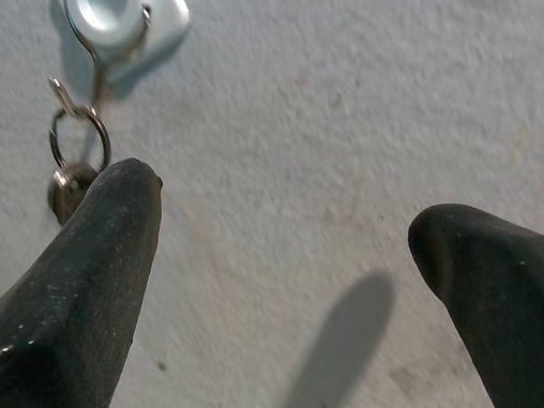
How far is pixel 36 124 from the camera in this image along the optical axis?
165 mm

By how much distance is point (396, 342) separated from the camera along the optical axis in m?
0.138

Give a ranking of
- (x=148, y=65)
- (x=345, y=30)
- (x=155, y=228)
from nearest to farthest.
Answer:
(x=155, y=228)
(x=345, y=30)
(x=148, y=65)

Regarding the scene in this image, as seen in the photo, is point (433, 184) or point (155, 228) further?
point (433, 184)

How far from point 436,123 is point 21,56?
14.7cm

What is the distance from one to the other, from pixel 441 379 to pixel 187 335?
0.092 metres

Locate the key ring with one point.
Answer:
(78, 140)

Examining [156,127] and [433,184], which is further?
[156,127]

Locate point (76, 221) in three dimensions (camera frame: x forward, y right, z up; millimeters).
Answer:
(75, -34, -3)

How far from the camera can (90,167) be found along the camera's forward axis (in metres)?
0.159

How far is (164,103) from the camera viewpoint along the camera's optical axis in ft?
0.463

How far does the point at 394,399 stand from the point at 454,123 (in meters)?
0.091

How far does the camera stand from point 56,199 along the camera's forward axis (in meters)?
0.157

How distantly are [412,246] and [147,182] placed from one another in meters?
0.069

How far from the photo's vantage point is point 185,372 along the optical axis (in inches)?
6.92

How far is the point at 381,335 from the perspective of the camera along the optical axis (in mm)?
139

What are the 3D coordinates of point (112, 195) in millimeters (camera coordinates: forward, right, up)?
(83, -31, 2)

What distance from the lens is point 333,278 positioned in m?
0.139
